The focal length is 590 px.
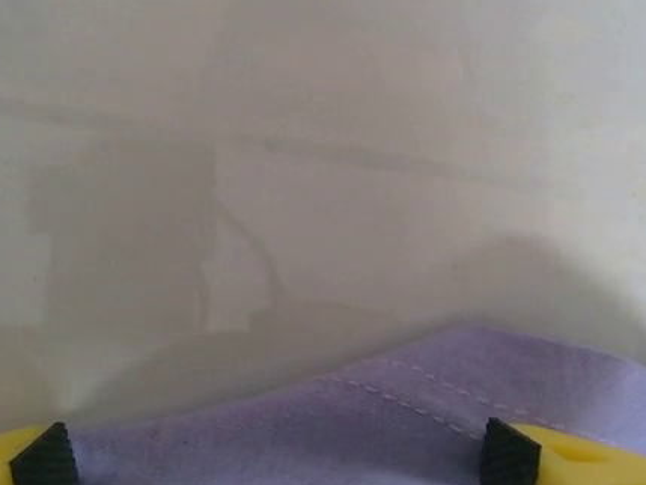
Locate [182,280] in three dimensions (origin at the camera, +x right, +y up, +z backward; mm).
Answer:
(-23, -6, -96)

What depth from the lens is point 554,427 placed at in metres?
0.113

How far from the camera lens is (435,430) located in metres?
0.103

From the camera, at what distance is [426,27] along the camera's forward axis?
10.7 centimetres

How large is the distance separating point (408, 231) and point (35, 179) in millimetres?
64

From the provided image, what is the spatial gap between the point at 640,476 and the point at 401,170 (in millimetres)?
57

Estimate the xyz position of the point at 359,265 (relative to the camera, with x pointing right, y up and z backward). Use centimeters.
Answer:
(0.6, -0.4, -10.6)

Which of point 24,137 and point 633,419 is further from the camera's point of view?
point 633,419

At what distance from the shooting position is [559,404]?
0.113 meters

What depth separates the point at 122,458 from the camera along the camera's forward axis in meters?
0.091

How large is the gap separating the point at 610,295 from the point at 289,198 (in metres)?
0.069

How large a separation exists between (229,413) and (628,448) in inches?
3.07

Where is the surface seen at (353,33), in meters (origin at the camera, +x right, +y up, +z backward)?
(0.005, 0.036, -0.103)

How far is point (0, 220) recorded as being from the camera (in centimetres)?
8.7

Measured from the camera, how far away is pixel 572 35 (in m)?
0.117

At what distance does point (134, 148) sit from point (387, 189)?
1.74 inches

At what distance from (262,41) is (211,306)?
4.5cm

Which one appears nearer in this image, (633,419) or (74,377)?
(74,377)

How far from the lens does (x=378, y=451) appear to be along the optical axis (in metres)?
0.101

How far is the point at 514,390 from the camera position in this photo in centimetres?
11.0
